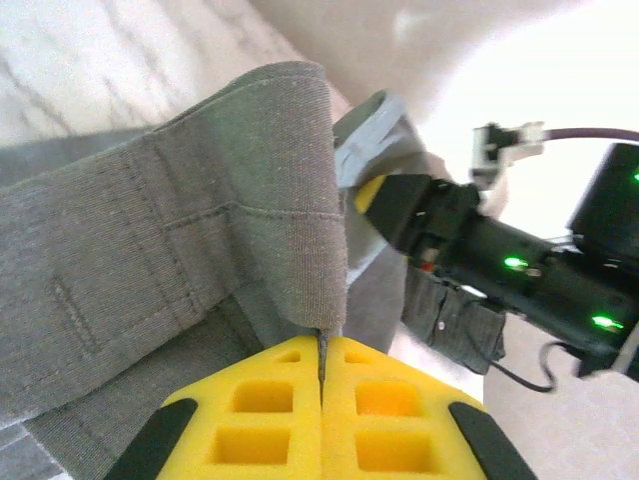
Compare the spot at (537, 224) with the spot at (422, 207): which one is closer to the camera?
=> the spot at (422, 207)
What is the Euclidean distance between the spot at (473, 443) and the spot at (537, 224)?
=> 31.6 inches
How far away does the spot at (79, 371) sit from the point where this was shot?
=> 4.5 inches
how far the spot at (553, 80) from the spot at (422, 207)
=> 12.1 inches
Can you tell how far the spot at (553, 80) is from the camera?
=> 17.7 inches
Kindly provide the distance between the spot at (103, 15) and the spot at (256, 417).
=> 13.9 inches
